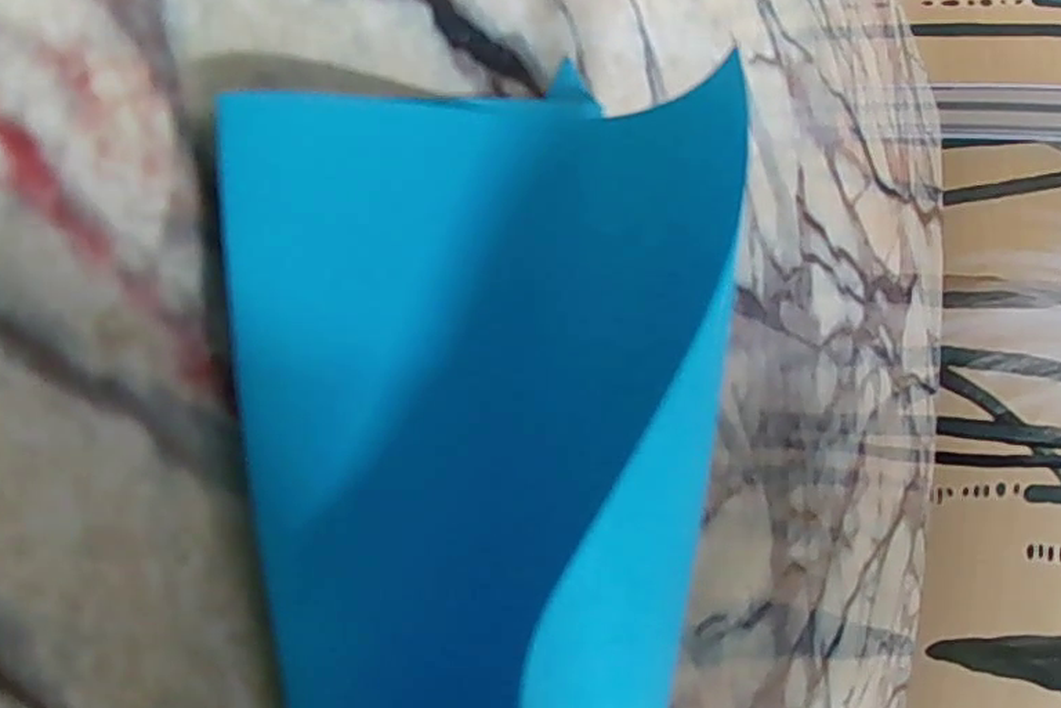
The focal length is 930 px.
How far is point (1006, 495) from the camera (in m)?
0.66
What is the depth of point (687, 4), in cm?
17.7
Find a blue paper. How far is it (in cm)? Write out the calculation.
Position in the image: (485, 297)
Endpoints: (254, 513), (705, 480)
Size in pixels = sqrt((705 - 254)**2 + (513 - 480)**2) = 452 px
Physical size ~ 4.8 cm
Depth = focal length * physical size / size in pixels = 930 * 4.8 / 452 = 9.9 cm
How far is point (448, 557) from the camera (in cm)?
8.9
